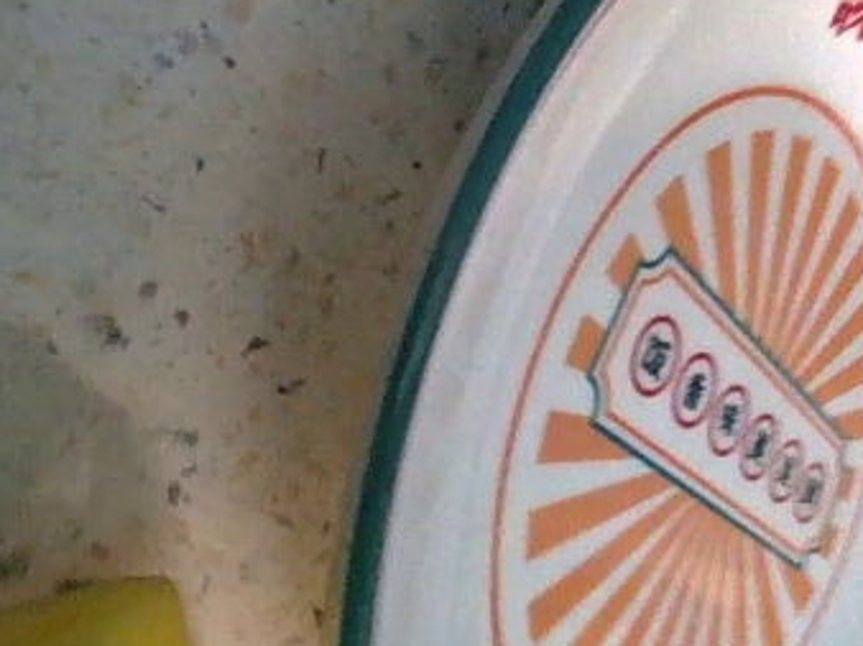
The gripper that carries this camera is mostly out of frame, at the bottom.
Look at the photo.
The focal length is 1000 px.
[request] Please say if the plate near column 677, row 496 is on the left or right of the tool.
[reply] right
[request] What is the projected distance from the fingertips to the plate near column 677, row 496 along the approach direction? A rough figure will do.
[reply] 6 cm
